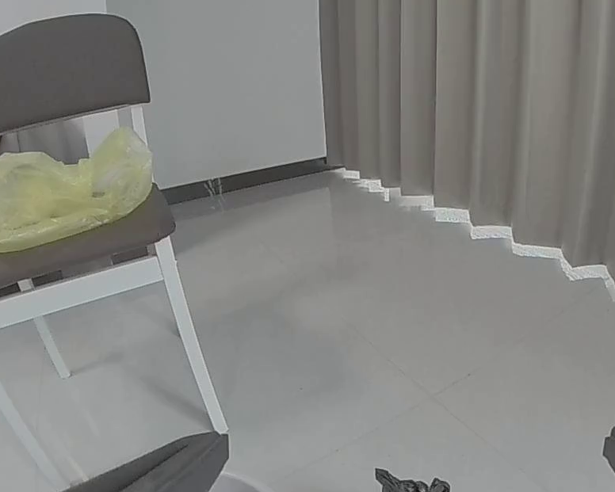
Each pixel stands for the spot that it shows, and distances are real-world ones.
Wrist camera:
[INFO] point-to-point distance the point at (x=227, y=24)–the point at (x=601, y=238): 198.3 centimeters
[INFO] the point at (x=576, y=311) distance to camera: 95.1 centimeters
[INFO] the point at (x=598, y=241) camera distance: 104.4 centimeters
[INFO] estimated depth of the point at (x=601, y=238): 103.8 centimeters
